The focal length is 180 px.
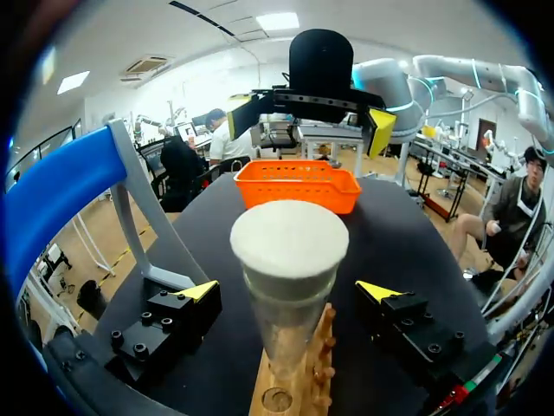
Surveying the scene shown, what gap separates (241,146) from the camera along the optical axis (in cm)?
162.5

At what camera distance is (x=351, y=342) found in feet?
0.617

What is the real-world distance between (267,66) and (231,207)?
516.7 cm

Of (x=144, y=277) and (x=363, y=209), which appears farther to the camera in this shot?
(x=363, y=209)

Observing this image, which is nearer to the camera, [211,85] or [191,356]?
[191,356]

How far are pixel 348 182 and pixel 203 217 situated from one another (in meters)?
0.398

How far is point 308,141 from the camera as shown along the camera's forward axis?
62.09 inches

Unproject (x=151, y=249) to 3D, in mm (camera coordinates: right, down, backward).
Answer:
(-315, 76, -342)

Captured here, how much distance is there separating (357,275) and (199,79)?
245.82 inches

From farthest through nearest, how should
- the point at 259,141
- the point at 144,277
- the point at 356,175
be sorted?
the point at 259,141 → the point at 356,175 → the point at 144,277

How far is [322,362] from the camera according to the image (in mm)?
157

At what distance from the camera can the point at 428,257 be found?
0.948 ft

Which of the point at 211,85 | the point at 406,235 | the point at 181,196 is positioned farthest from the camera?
the point at 211,85

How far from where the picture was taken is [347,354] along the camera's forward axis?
0.175m

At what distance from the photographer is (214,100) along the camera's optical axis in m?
4.397

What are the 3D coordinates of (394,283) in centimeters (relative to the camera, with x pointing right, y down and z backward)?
(18.2, 11.3, -25.6)

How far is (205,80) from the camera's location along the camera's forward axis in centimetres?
398.8

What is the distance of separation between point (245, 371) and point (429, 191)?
328.4 cm

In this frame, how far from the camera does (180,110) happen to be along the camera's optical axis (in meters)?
2.477

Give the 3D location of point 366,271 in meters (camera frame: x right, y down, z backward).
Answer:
(0.140, 0.095, -0.286)

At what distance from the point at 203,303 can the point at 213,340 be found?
6.87 inches

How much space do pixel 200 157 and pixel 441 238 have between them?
4.146 feet

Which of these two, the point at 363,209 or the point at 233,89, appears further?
the point at 233,89
